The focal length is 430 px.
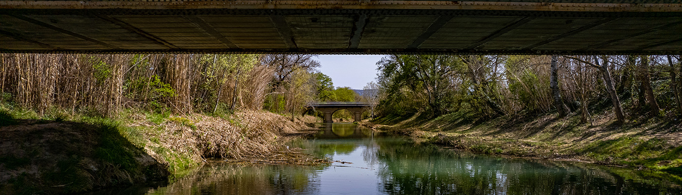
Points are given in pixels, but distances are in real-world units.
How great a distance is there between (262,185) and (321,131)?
2876 cm

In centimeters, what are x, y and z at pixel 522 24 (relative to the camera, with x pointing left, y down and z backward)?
(-259, -104, -618)

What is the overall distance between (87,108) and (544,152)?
12466 millimetres

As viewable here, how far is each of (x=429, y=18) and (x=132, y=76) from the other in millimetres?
9531

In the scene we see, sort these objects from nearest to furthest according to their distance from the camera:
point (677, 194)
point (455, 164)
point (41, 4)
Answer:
point (41, 4), point (677, 194), point (455, 164)

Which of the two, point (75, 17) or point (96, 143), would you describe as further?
point (96, 143)

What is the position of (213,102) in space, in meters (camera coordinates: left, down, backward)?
(4.83, 0.19, -16.42)

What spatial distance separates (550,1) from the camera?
5371mm

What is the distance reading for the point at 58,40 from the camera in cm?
754

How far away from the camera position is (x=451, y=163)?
12391 millimetres

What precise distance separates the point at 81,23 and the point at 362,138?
21.0m

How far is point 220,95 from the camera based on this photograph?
17.5 metres

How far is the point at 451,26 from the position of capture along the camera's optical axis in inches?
250

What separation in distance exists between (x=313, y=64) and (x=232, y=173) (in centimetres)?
3025

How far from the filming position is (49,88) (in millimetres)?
9656

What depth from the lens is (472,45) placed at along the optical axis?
25.6ft

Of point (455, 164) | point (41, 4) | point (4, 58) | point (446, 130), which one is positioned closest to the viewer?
point (41, 4)

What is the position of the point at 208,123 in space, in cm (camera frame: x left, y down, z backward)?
(388, 76, -1275)

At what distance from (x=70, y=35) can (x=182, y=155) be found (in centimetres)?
409

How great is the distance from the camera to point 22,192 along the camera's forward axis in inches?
249

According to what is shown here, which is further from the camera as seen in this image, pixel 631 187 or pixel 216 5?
pixel 631 187

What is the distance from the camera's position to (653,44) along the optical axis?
770 cm
